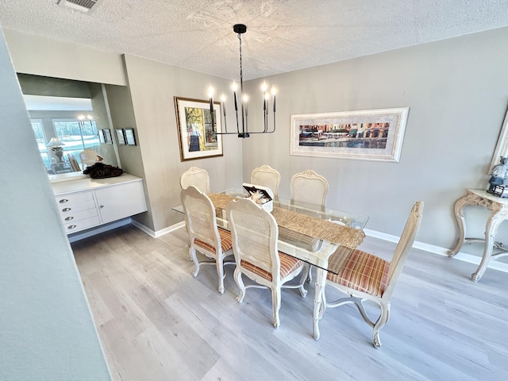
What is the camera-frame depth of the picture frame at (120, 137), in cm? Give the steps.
Opposite edges: (118, 128), (122, 145)
True span across the view ≈ 25.0 cm
Span in pixels = √((122 - 118)² + (145 - 128)²) = 17 px
Focal length ≈ 190 px
Distance from the camera = focal length · true span / span in pixels = 190 · 25.0 / 17 = 279.4 cm
